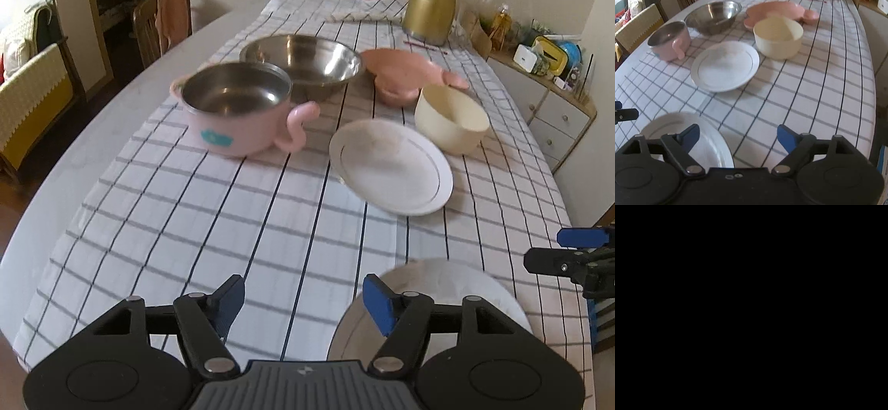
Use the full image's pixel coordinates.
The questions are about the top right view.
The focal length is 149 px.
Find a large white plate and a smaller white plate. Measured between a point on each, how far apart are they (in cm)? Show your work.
Large white plate: pixel (710, 147), depth ≈ 23.0 cm
Smaller white plate: pixel (725, 66), depth ≈ 34.5 cm
Offset across the image ≈ 15.1 cm
Depth offset = 34.5 − 23.0 = 11.5 cm
Distance = √(offset across the image² + depth offset²) = √(15.1² + 11.5²) = 19.0 cm
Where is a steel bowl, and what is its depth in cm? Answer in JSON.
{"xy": [713, 15], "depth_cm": 47.8}
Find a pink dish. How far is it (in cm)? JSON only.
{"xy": [774, 10], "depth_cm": 46.9}
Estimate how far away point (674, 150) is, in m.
0.070
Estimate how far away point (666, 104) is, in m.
0.311
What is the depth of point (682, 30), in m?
0.350
